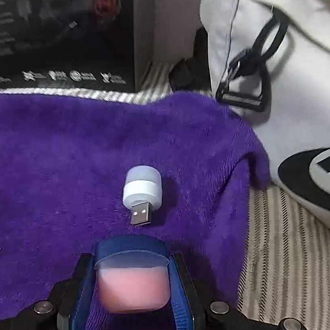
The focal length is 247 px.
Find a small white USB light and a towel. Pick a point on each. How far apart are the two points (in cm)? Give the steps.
Small white USB light: at (141, 192), depth ~ 14.1 cm
Towel: at (30, 186), depth ~ 17.2 cm
Difference across the image ~ 8.1 cm
Depth difference = 17.2 - 14.1 = 3.1 cm
Straight-line distance = sqrt(difference across the image**2 + depth difference**2) = sqrt(8.1**2 + 3.1**2) = 8.7 cm
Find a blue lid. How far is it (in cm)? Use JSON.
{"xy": [132, 245], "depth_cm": 11.2}
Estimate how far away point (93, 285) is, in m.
0.106
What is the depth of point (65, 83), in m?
0.250
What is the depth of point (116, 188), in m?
0.167
